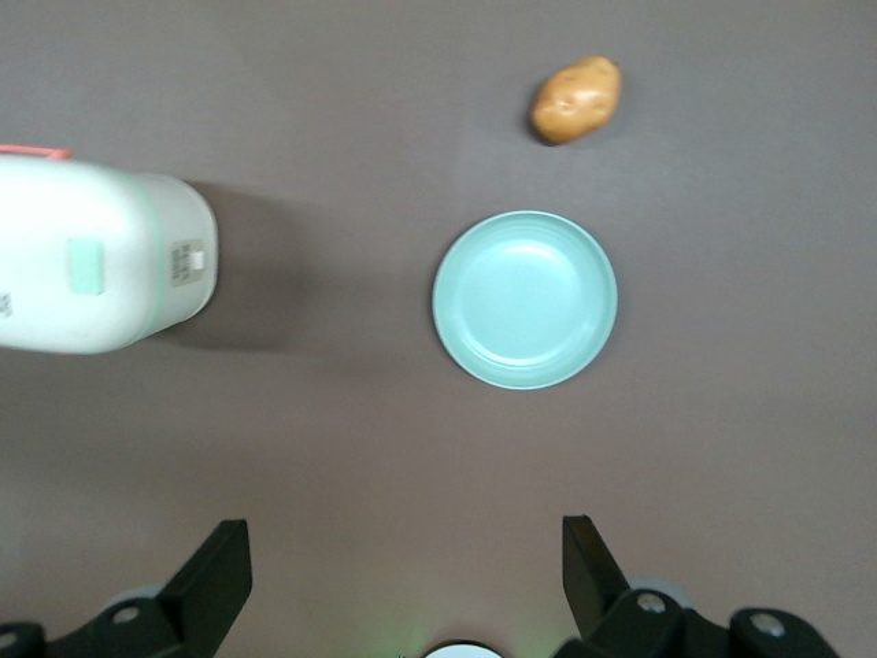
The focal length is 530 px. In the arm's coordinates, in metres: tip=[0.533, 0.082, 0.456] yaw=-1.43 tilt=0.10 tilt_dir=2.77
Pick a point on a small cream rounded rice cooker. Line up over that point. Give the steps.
Small cream rounded rice cooker: at (107, 250)
Going straight down, the gripper lands at: (456, 292)
Offset right in the picture ≈ -0.274 m
Offset up in the picture ≈ 0.063 m
Picture right, in the arm's axes = (cos(yaw), sin(yaw)) = (cos(-1.43), sin(-1.43)) = (0.140, -0.990)
Picture up, in the arm's axes = (-sin(yaw), cos(yaw)) = (0.990, 0.140)
Move = offset right · picture right + offset up · picture up = -0.274 · (0.140, -0.990) + 0.063 · (0.990, 0.140) = (0.024, 0.280) m
New position = tip + move = (0.533, 0.082) + (0.024, 0.280) = (0.557, 0.362) m
Length of the move = √(0.024² + 0.280²) = 0.281 m
Already lined up (within 0.02 m)? 0.281 ≥ 0.02, so no
